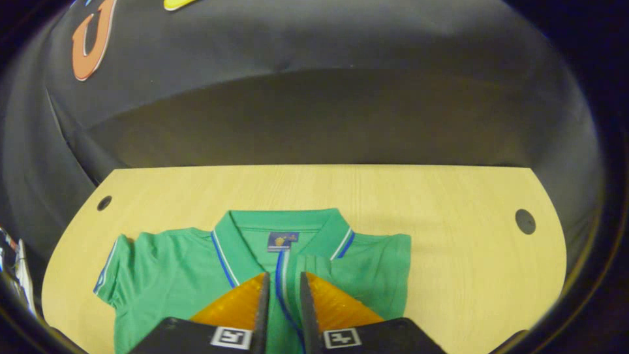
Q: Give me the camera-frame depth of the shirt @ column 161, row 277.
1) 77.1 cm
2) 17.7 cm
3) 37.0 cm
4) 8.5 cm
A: 2
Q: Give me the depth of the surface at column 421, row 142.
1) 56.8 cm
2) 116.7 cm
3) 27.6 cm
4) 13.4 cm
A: 3
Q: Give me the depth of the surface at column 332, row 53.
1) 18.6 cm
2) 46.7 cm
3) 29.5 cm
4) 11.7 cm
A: 1
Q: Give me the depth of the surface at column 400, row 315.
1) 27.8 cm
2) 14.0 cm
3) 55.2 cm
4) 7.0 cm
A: 2
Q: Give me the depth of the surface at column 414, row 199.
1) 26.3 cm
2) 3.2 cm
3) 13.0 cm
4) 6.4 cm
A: 1
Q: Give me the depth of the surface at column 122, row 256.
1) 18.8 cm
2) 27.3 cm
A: 1
